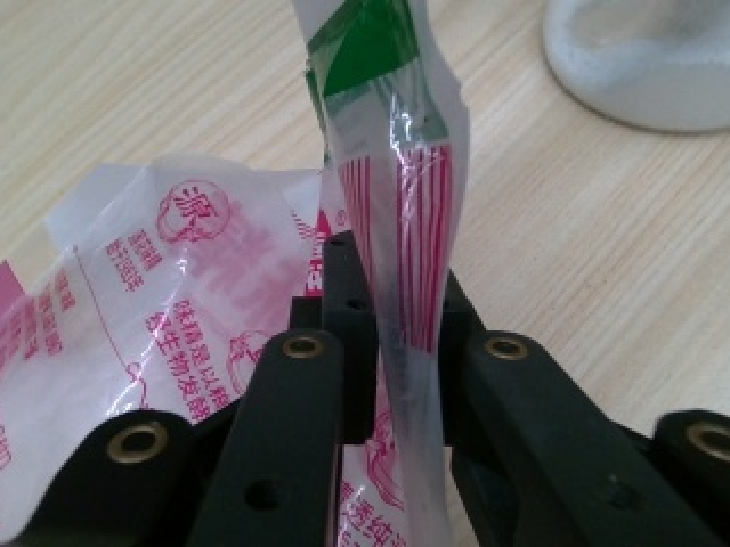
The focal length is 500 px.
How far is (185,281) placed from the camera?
0.148 meters

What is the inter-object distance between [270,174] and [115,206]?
0.181 feet

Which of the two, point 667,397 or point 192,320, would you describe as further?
point 192,320

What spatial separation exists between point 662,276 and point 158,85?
0.184m

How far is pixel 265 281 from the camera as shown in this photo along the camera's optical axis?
138 millimetres

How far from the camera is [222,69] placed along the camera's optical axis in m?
0.188

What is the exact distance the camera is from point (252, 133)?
172 mm

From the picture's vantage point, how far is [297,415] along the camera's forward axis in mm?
60

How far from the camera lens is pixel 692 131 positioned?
0.148 m

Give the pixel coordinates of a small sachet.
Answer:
(395, 217)

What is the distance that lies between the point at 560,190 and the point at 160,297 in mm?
123

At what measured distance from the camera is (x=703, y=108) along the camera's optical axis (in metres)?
0.144

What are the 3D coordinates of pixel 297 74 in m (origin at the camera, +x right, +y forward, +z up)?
(-0.025, 0.181, 0.074)

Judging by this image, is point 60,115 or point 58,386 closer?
point 58,386

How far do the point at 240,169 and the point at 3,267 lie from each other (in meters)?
0.087

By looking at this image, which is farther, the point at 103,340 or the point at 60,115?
the point at 60,115

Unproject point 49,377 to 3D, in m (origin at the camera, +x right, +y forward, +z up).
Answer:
(-0.093, 0.141, -0.031)

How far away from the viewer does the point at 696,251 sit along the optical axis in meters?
0.135
